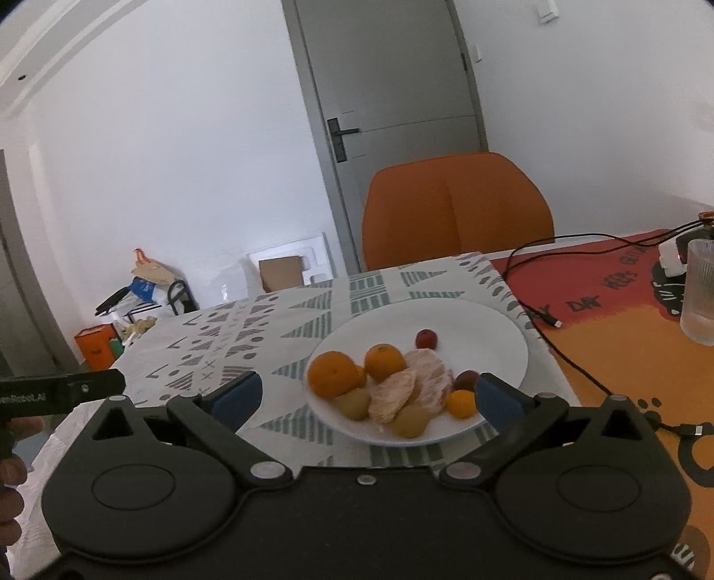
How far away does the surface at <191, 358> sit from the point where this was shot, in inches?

17

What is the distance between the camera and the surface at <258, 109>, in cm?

148

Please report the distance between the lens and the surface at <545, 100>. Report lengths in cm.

90

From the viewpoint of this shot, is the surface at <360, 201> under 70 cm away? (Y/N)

N

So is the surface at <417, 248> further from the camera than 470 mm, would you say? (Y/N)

Y

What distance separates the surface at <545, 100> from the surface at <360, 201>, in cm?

105

